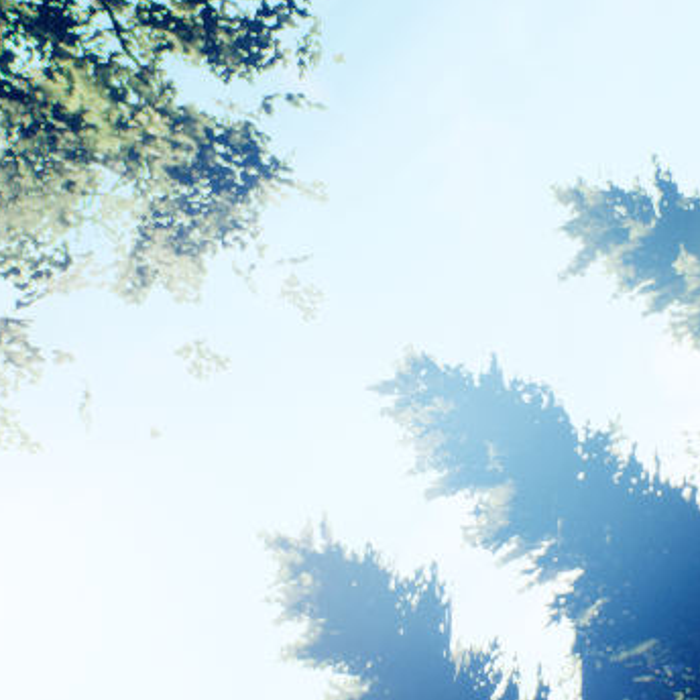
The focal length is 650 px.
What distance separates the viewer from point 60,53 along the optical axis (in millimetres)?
9731

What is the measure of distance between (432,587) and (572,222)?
10.0 meters

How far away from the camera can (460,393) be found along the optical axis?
1387 centimetres

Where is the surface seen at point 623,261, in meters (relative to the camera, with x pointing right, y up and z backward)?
(6.46, 2.03, -14.66)

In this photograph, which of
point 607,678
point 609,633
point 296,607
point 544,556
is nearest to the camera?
point 609,633

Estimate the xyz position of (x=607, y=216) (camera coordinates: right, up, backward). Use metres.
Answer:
(6.62, 3.33, -16.09)

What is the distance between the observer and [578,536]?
1261 centimetres

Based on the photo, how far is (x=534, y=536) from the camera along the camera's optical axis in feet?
40.6

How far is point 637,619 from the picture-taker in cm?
1024

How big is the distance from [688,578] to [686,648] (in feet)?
4.45

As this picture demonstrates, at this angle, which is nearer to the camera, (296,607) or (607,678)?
(296,607)

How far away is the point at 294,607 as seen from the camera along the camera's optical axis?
15318 millimetres

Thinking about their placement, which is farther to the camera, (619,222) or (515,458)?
(619,222)

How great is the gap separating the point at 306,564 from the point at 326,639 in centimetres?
219

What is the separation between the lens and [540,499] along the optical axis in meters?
12.1

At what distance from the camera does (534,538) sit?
12237 mm

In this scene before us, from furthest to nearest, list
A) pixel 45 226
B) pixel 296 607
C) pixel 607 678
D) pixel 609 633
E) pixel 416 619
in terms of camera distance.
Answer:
pixel 607 678 → pixel 45 226 → pixel 296 607 → pixel 416 619 → pixel 609 633

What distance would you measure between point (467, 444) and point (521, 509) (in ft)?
7.30

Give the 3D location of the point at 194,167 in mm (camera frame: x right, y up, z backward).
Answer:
(-2129, 2555, -10115)

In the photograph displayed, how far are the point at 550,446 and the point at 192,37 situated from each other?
9570 millimetres

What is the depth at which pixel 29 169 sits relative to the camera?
11538 mm

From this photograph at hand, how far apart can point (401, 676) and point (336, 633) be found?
1683 mm

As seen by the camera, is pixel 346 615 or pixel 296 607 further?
pixel 296 607
